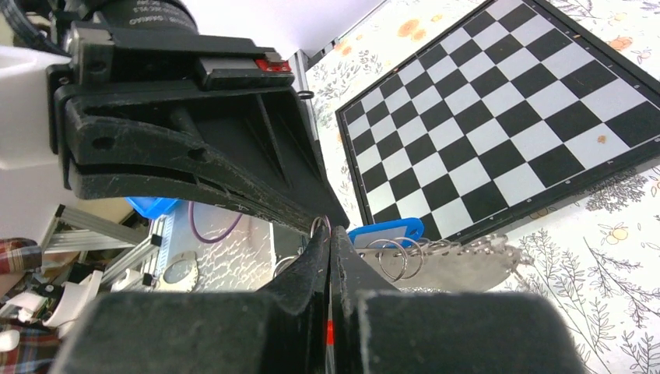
I need to know: is the surface at (226, 56) nearer the camera than the surface at (376, 280) is? Write 1 for yes and 0 for no.
Answer: 0
what depth is the surface at (252, 97) at
Use a full sentence.
Answer: The depth of the surface at (252, 97) is 161 mm.
Is the surface at (631, 258) more distant from the camera than 500 mm? Write 1 for yes and 0 for no.
Answer: 0
What's the range from the camera to the surface at (325, 113)? Use a full sentence.
Answer: The range from the camera to the surface at (325, 113) is 633 mm.
Along the optical axis, what's the offset from the surface at (375, 212) to the surface at (91, 230)? Use a full sentence.
Answer: The surface at (91, 230) is more remote from the camera than the surface at (375, 212) by 1817 mm.
